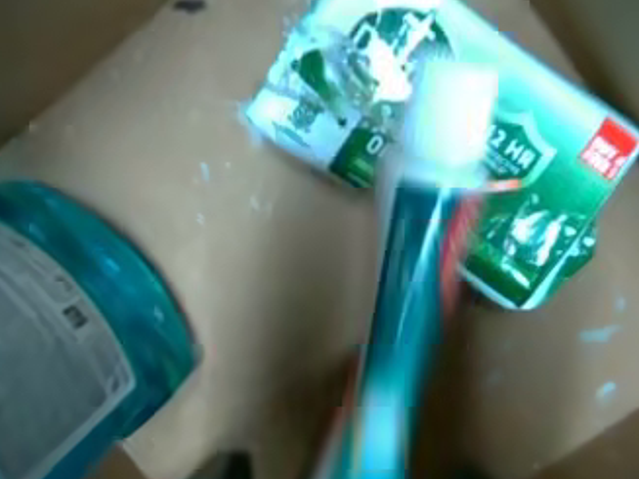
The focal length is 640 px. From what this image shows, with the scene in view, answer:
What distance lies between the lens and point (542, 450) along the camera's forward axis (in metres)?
0.194

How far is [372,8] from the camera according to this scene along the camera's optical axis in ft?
0.506

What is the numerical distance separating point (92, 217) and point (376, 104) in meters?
0.092

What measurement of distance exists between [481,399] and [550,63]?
0.334 ft

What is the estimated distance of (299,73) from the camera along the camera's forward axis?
15.9 cm

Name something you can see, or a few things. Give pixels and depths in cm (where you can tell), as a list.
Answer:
- green-and-white packet (501, 180): 15.4 cm
- tan floor (157, 139): 19.4 cm
- teal toothbrush (399, 298)

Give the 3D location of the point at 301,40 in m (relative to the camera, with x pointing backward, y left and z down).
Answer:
(-0.158, 0.004, -0.049)

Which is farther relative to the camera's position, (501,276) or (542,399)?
(542,399)

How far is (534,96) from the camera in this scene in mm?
150

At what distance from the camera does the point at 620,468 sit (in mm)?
172

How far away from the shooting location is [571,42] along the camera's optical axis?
16.7 cm

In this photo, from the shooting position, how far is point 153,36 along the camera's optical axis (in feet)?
0.621

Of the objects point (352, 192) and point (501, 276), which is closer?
point (501, 276)

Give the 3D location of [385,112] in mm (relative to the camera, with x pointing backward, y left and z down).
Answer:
(-157, -17, -31)

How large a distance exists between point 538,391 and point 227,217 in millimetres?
109

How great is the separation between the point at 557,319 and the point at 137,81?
0.144 m

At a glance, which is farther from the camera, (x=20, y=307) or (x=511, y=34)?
(x=511, y=34)

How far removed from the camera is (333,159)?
0.533 ft
